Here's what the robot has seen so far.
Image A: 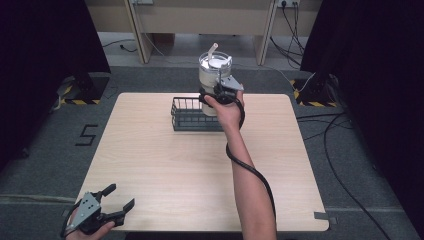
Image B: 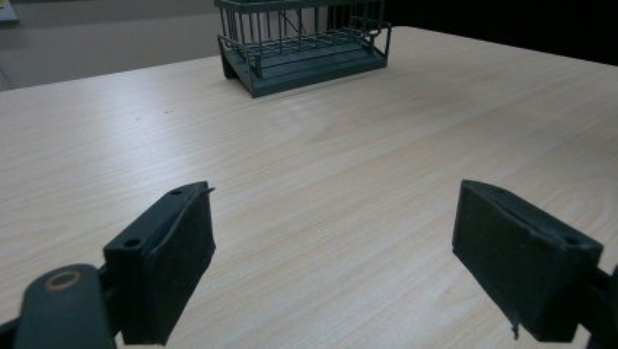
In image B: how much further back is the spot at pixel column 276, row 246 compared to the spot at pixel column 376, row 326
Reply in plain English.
Something like 43 mm.
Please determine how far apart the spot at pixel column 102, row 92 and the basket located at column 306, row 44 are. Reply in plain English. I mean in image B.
Around 303 mm.
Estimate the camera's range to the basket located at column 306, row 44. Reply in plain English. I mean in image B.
The depth is 508 mm.
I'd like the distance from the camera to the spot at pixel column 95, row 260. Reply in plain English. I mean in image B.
I'd say 188 mm.
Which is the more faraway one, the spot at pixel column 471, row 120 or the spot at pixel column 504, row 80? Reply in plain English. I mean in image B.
My answer is the spot at pixel column 504, row 80.
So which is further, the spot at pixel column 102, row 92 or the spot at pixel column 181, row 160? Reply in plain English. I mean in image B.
The spot at pixel column 102, row 92 is further.
